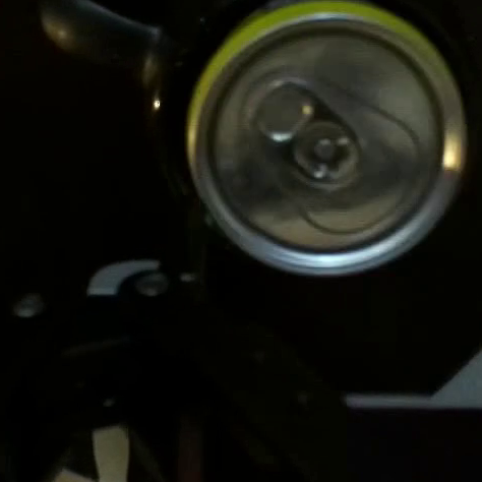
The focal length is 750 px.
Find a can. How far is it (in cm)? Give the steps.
Pixel: (326, 135)
Edges: (234, 243), (418, 28)
Size in pixels = sqrt((418 - 234)^2 + (243 - 28)^2) = 283 px
Actual size: about 7.6 cm
Distance from the camera = focal length * actual size / size in pixels = 750 * 7.6 / 283 = 20.1 cm
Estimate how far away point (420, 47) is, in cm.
18.8
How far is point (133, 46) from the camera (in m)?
0.214
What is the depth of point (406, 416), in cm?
9.4
